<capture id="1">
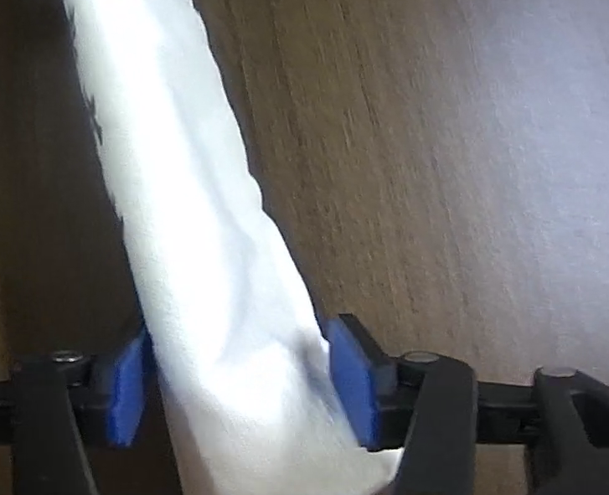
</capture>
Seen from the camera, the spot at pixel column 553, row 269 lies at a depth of 25.7 centimeters.
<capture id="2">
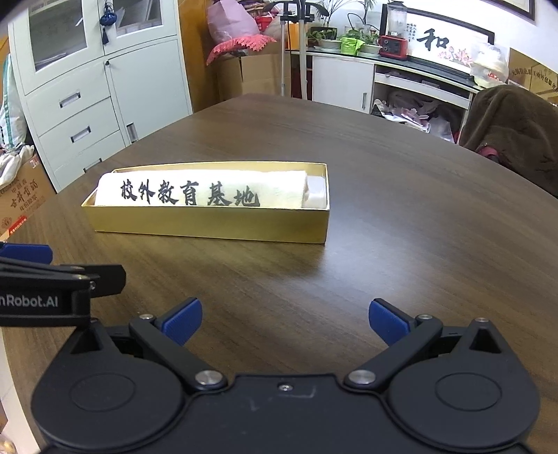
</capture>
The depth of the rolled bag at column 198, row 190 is 28.4 centimeters.
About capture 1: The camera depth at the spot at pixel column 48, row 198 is 23.3 centimeters.
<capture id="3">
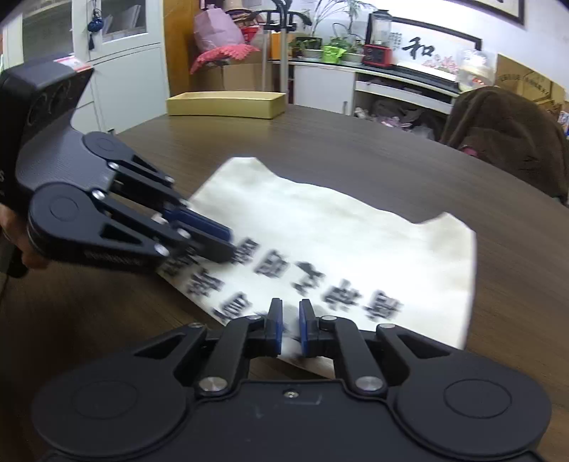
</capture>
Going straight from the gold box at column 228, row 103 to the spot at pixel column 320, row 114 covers 20.8 centimeters.
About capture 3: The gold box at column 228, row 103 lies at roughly 52.6 centimeters from the camera.
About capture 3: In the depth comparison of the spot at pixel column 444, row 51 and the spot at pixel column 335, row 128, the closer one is the spot at pixel column 335, row 128.
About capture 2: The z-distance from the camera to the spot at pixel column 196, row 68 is 175.4 centimeters.
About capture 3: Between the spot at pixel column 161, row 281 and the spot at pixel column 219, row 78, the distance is 183.0 centimeters.
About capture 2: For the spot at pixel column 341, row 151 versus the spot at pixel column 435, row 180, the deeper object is the spot at pixel column 341, row 151.
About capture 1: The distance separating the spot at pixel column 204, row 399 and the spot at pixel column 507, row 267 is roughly 16.2 centimeters.
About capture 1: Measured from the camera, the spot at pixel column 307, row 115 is 25.9 centimeters away.
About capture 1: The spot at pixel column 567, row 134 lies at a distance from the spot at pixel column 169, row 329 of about 22.0 centimeters.
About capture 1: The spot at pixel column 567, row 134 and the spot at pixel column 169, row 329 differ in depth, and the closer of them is the spot at pixel column 169, row 329.
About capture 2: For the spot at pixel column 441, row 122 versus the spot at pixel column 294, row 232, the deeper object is the spot at pixel column 441, row 122.
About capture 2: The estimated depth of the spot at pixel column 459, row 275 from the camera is 24.3 centimeters.
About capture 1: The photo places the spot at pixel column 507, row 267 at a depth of 25.4 centimeters.
